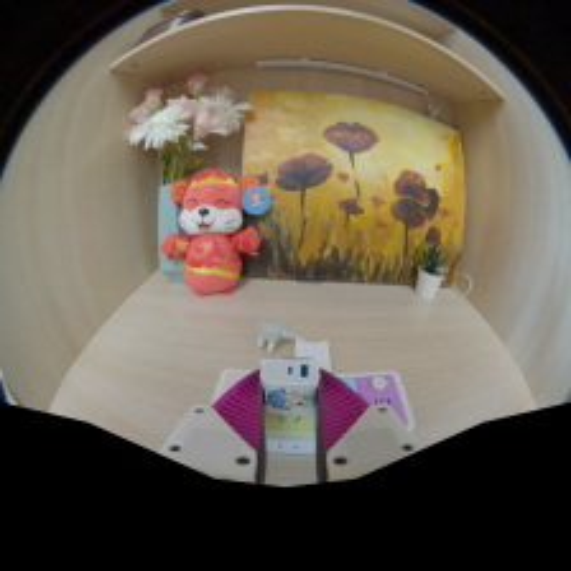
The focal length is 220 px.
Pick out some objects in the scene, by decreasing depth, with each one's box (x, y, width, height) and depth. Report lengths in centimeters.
yellow flower painting: [242, 92, 222, 194], 37.6 cm
small potted plant: [416, 227, 33, 71], 37.6 cm
light blue vase: [158, 184, 26, 99], 36.5 cm
red plush tiger toy: [161, 168, 99, 128], 35.4 cm
pink and white flower: [194, 92, 58, 48], 28.7 cm
white plug: [257, 319, 41, 33], 26.1 cm

